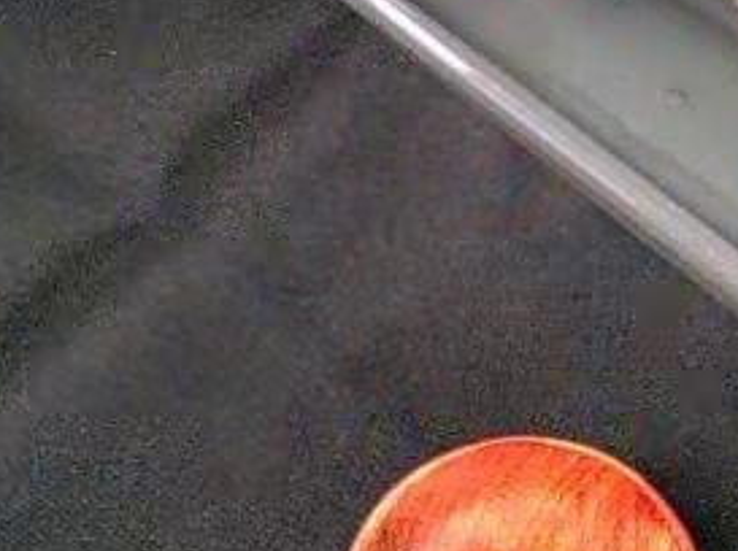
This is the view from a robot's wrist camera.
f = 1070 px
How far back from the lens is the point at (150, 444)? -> 22 cm
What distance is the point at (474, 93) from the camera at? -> 22 cm
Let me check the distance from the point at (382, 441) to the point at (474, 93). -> 7 cm
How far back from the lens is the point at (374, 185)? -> 23 cm
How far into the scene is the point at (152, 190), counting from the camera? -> 24 cm
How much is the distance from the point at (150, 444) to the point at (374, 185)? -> 7 cm
